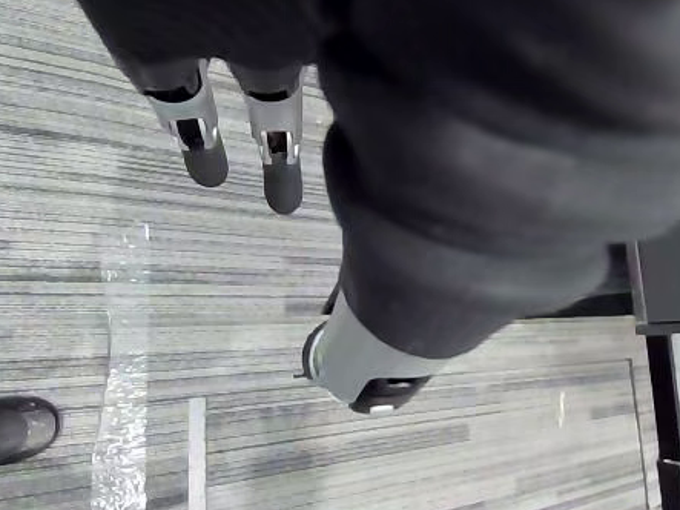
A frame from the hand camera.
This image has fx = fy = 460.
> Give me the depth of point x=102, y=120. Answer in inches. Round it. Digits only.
22
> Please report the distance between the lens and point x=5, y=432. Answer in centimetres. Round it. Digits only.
46
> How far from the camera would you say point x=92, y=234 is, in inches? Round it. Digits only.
21
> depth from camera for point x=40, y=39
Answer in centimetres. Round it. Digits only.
55
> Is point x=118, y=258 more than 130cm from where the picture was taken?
No.
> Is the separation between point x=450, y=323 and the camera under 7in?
Yes.
